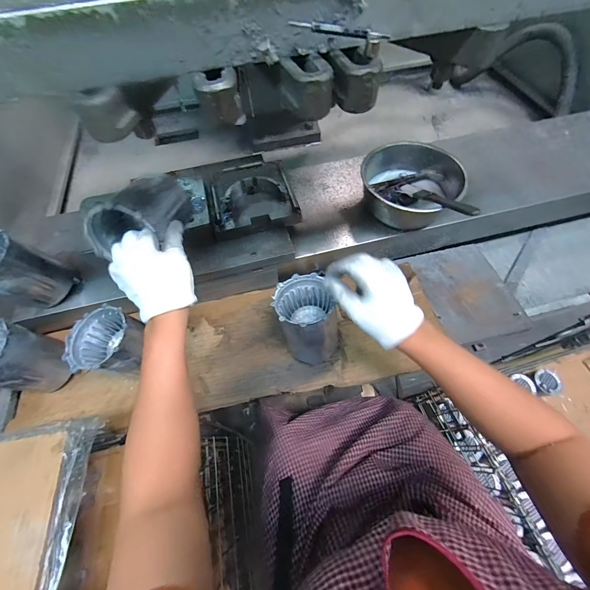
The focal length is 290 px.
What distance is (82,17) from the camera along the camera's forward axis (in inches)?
6.47

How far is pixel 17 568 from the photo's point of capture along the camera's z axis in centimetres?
28.5

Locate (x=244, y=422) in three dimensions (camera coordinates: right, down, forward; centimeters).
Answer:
(-21.1, 52.8, 118.6)

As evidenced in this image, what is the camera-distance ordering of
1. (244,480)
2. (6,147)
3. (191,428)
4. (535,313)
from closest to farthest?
(191,428) → (535,313) → (6,147) → (244,480)

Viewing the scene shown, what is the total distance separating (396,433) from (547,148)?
733mm

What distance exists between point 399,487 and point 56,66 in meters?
0.653

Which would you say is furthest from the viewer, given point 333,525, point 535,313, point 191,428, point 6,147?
point 6,147

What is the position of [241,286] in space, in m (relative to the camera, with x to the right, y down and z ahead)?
(-0.106, -0.017, 0.562)

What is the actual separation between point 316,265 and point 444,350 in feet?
0.999

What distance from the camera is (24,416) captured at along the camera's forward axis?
18.50 inches

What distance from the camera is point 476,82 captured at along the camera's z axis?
0.991 m

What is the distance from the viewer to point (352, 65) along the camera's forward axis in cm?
19.7

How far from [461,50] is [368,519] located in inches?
23.73

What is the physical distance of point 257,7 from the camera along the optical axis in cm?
17.9

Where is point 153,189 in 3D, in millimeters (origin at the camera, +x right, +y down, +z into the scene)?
(-184, -137, 373)

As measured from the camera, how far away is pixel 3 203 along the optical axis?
1.988ft

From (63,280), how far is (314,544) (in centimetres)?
59.3

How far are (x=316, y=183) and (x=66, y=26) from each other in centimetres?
52.0

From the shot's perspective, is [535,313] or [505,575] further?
[535,313]

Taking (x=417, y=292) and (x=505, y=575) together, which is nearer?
(x=505, y=575)

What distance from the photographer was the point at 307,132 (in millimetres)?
879

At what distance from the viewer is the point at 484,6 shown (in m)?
0.207

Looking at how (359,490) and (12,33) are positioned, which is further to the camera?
(359,490)
